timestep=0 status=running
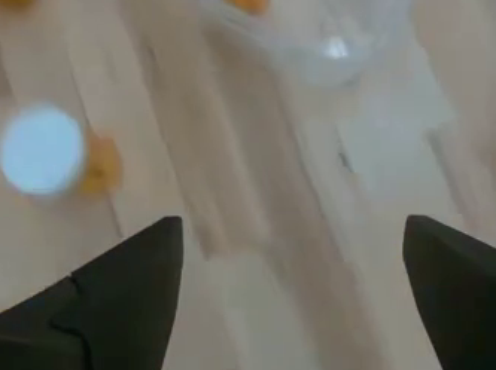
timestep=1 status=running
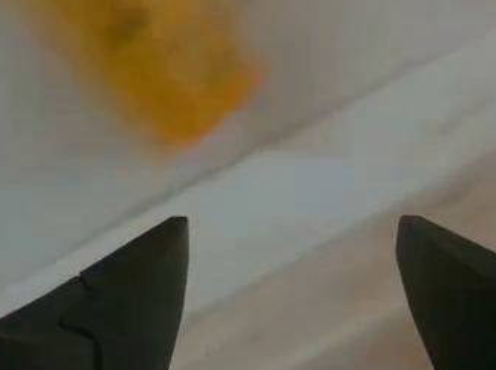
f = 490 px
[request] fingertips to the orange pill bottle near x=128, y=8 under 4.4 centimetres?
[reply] no
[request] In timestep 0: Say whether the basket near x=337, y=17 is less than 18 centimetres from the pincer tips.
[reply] no
